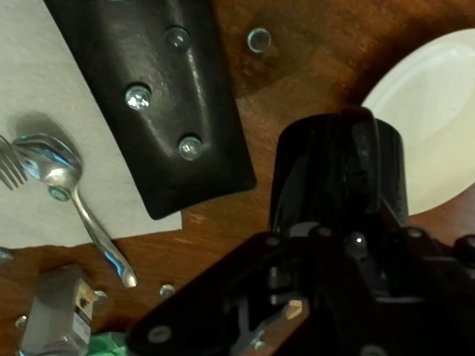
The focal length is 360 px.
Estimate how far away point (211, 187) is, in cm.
32.4
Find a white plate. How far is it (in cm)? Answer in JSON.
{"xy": [450, 121], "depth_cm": 40.4}
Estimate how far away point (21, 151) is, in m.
0.283
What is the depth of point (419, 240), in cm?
12.4
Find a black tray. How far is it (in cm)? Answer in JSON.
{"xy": [160, 123], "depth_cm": 28.3}
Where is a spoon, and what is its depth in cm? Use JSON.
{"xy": [53, 165], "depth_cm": 28.3}
